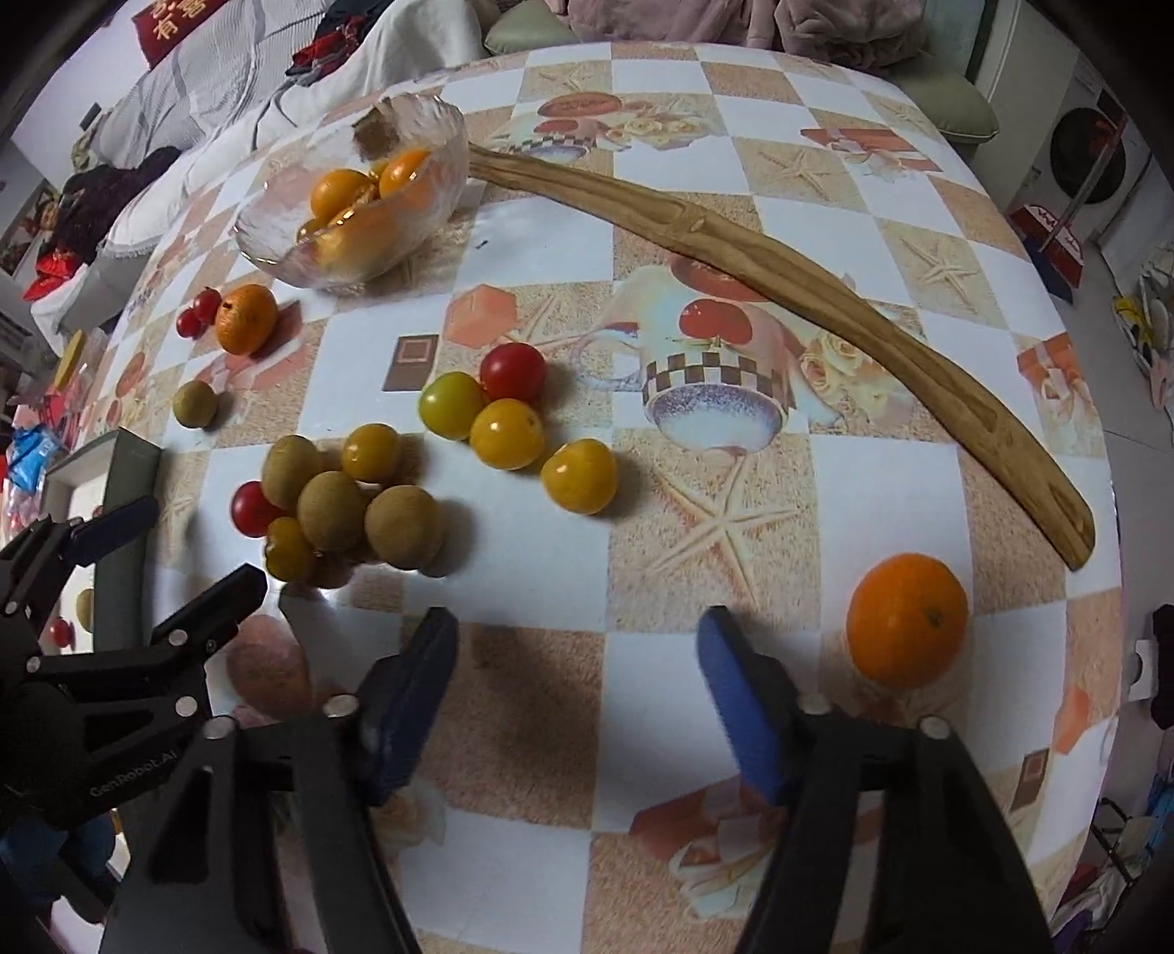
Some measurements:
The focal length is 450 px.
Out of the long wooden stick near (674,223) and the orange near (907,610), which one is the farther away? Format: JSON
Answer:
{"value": "long wooden stick"}
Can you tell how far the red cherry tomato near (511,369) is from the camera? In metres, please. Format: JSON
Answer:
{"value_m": 0.133}
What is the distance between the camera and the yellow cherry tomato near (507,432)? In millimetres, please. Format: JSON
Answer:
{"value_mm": 128}
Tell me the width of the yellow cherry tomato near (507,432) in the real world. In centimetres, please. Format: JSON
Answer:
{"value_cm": 2.1}
